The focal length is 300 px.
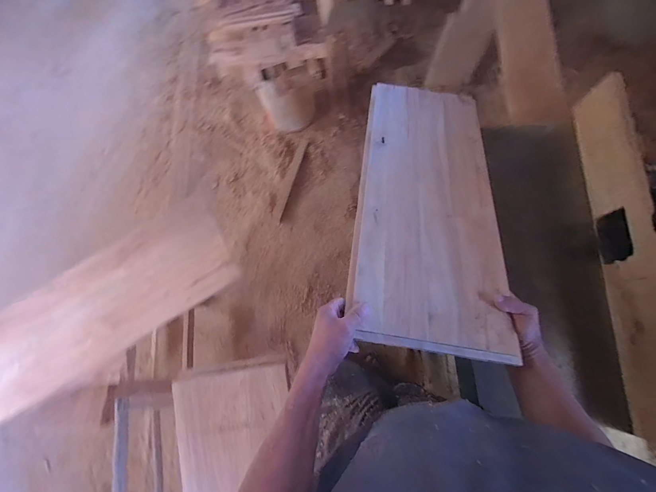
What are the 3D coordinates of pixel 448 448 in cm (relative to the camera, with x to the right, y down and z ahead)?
(11.0, 18.6, 27.7)

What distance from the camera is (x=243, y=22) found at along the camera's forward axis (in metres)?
1.069

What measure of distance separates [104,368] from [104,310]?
0.174m

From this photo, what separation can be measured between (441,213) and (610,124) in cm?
41.1

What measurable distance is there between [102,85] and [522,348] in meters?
2.572

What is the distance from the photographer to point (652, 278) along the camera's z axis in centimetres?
56.6

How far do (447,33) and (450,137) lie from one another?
3.056 ft

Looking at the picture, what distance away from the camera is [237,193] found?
1637mm

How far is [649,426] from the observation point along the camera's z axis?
570 millimetres

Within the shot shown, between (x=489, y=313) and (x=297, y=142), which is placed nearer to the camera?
(x=489, y=313)

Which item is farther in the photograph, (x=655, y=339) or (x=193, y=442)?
(x=193, y=442)

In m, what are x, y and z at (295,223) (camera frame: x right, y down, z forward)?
(-0.171, -0.117, 1.566)

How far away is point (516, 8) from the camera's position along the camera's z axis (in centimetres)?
98.5

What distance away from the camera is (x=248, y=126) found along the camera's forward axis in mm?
1756

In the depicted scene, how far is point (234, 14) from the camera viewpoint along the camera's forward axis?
1059mm

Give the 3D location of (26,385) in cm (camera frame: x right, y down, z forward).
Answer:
(-91.8, 42.6, 91.8)

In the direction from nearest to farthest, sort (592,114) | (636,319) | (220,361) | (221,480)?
(636,319)
(592,114)
(221,480)
(220,361)

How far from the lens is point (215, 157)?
67.51 inches

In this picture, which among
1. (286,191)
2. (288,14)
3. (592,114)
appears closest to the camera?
(592,114)

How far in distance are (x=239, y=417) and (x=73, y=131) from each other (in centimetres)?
206.8

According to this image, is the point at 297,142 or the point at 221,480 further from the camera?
the point at 297,142

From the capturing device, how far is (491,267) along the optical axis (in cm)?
56.0

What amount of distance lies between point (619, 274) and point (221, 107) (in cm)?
192.6
